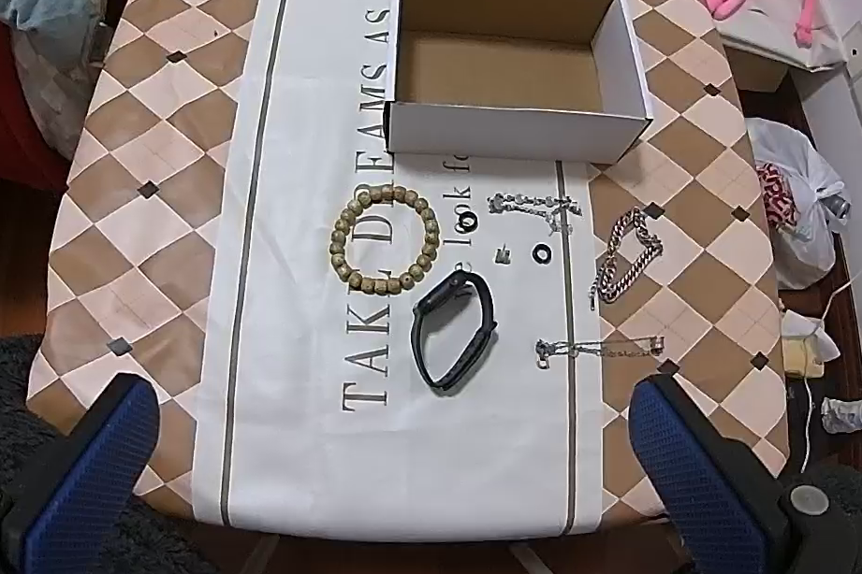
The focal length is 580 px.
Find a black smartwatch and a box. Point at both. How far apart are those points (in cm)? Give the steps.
Black smartwatch: pixel (456, 278), depth ≈ 36.1 cm
Box: pixel (503, 66), depth ≈ 45.1 cm
Offset in the image plane ≈ 16.7 cm
Depth offset = 45.1 - 36.1 = 9.0 cm
Distance = √(offset in the image plane² + depth offset²) = √(16.7² + 9.0²) = 19.0 cm
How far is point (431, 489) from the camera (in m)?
0.34
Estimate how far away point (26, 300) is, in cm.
79.8
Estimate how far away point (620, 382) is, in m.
0.36
